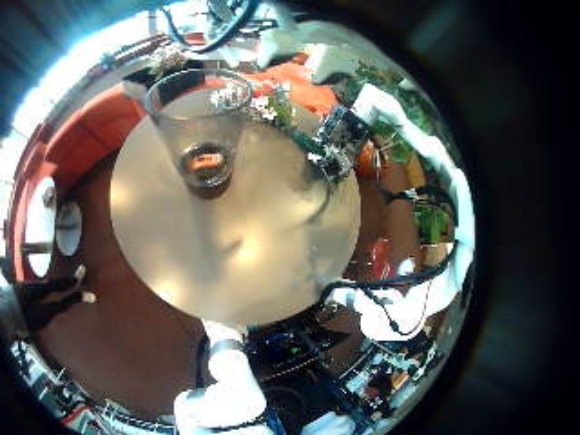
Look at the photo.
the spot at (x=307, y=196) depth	38 centimetres
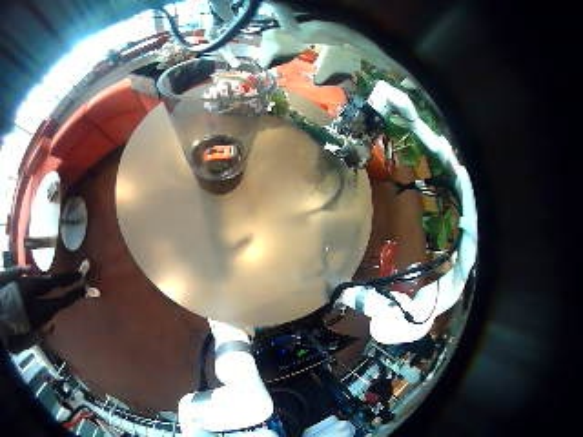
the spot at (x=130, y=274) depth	102 centimetres
